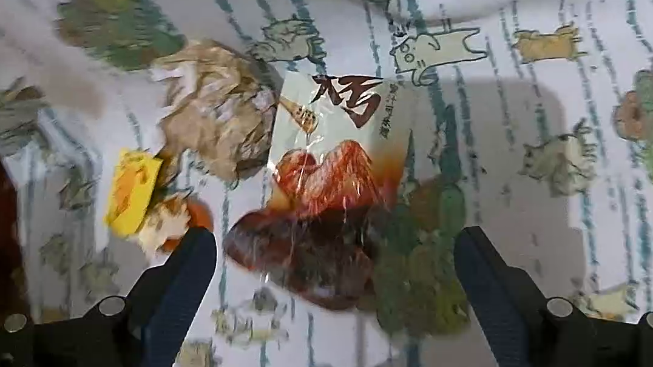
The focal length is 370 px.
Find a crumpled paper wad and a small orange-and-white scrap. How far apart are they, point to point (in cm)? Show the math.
Crumpled paper wad: at (213, 113), depth ≈ 16.2 cm
Small orange-and-white scrap: at (174, 218), depth ≈ 18.8 cm
Offset across the image ≈ 6.5 cm
Depth offset = 18.8 − 16.2 = 2.6 cm
Distance = √(offset across the image² + depth offset²) = √(6.5² + 2.6²) = 7.0 cm
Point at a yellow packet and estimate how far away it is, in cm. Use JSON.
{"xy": [133, 184], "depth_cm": 21.1}
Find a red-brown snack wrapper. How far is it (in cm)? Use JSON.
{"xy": [329, 183], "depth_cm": 17.7}
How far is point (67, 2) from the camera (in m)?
0.127
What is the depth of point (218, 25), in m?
0.174
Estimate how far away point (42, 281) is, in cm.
22.7
